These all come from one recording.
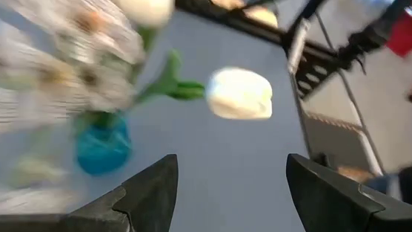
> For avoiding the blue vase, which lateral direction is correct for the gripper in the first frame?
Right
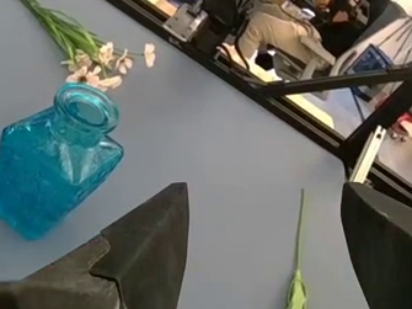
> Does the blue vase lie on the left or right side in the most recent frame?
Left
